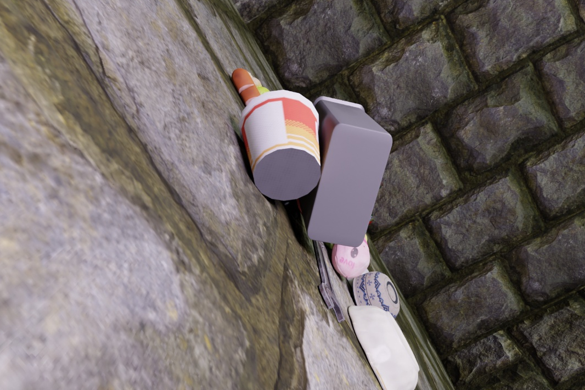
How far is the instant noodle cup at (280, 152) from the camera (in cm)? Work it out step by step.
Opposite edges: (281, 90), (281, 201)
Real span ≈ 16.2 cm
Span in pixels = 201 - 90 = 111 px
Focal length ≈ 500 px
Distance = focal length · real span / span in pixels = 500 · 16.2 / 111 = 73.0 cm
